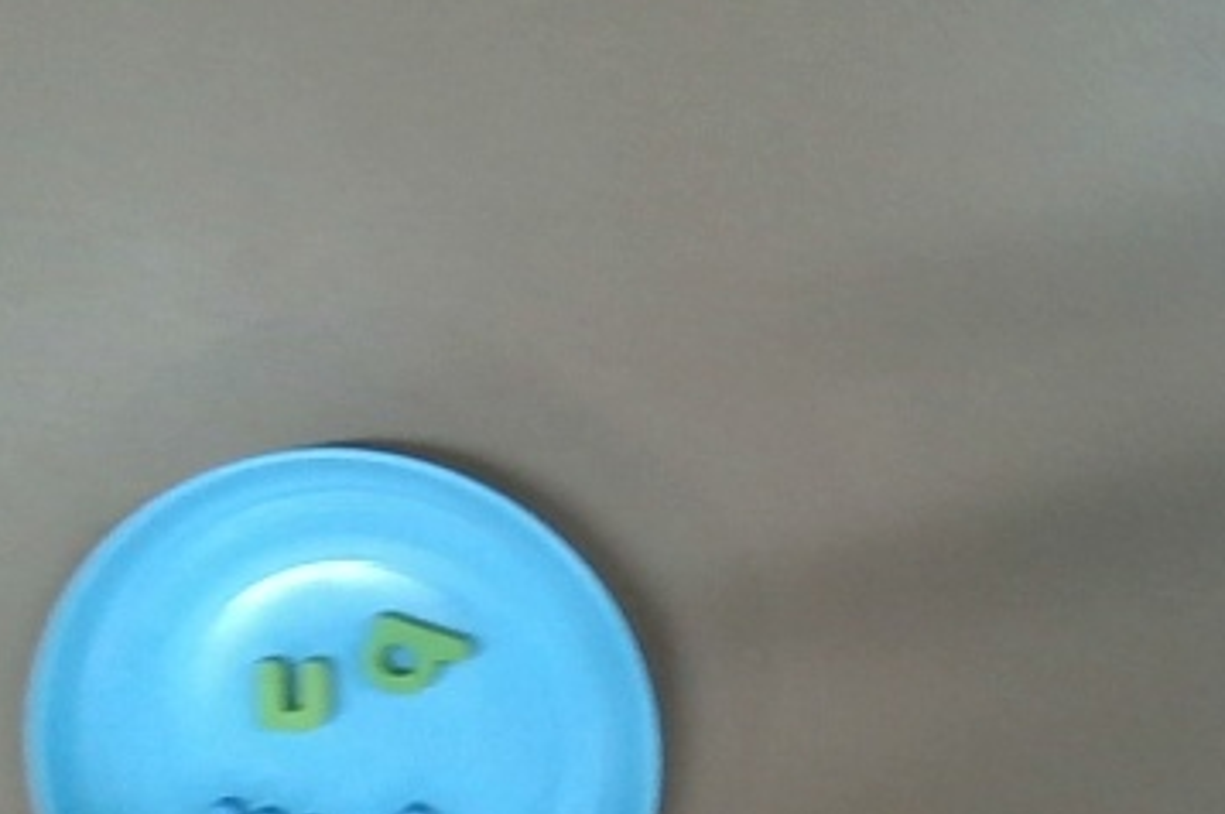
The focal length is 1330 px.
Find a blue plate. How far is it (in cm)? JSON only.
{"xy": [343, 726], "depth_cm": 44.1}
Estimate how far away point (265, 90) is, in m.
0.405
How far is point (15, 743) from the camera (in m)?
0.448
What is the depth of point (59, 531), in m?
0.433
